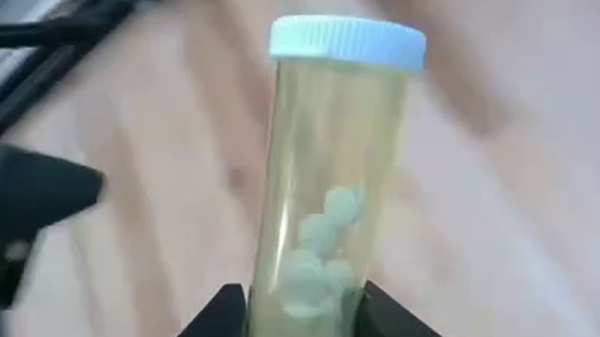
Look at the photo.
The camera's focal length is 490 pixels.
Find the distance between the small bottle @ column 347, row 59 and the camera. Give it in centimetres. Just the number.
8.0

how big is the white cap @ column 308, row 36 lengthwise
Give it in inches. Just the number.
1.0

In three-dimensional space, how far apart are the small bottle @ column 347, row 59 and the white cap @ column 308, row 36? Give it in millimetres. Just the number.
8

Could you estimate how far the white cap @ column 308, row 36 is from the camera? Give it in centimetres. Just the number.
8.1

